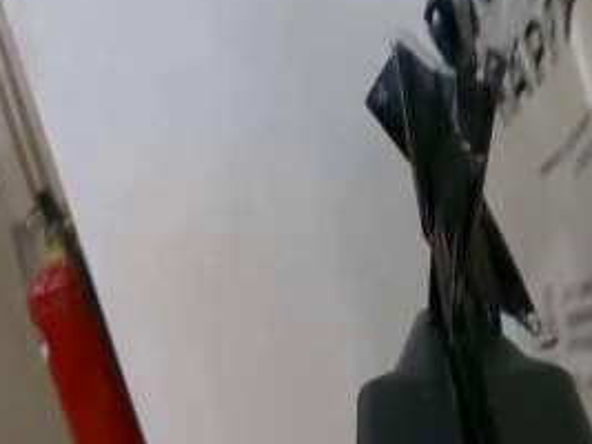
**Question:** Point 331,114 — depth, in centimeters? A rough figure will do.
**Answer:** About 61 cm

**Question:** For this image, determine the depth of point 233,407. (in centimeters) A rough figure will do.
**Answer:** About 80 cm

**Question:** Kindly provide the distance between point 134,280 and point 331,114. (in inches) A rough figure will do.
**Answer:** About 15 in

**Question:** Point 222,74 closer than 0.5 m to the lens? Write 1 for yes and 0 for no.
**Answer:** 0

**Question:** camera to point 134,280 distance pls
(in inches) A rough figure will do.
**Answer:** About 35 in

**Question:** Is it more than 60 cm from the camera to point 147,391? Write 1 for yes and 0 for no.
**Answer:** 1

